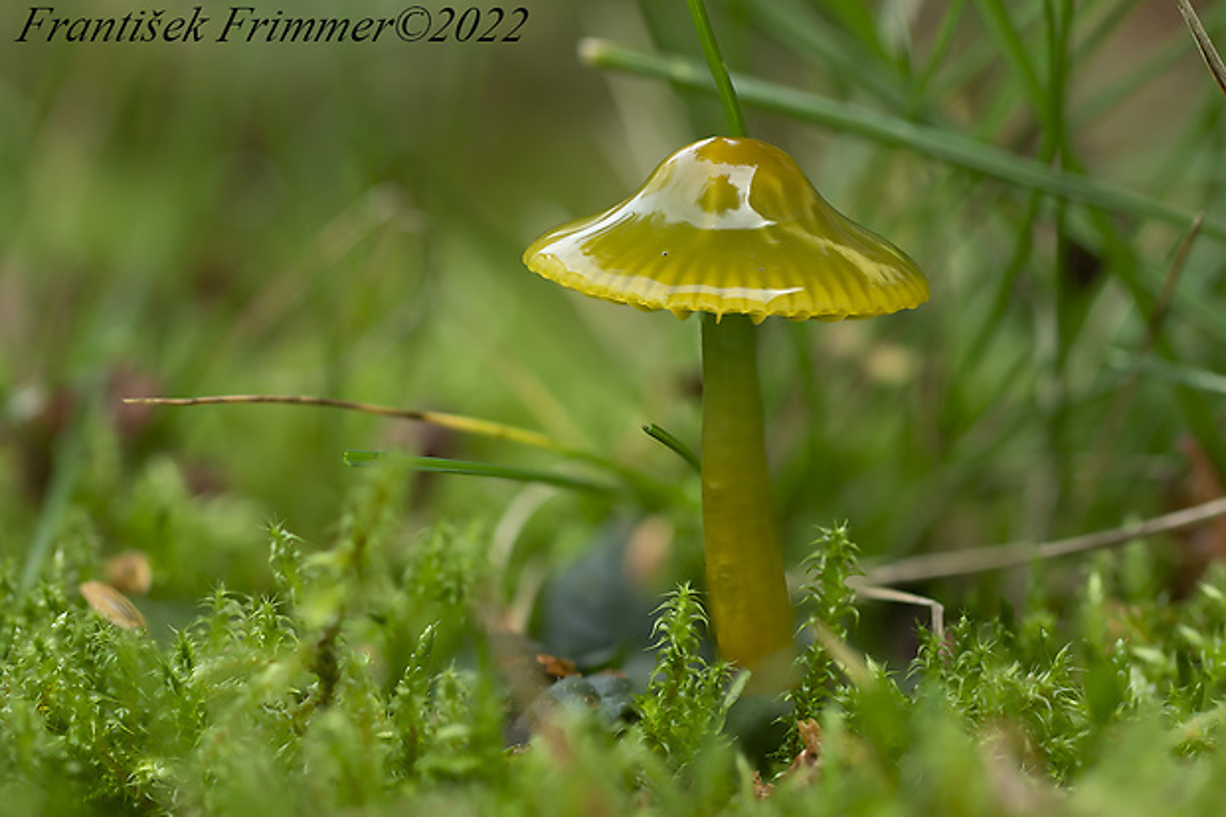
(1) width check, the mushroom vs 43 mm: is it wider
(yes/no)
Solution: No
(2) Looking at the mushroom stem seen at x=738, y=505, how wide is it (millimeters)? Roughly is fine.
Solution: About 5 mm
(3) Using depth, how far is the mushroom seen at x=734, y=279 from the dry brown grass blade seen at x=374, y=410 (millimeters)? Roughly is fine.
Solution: About 35 mm
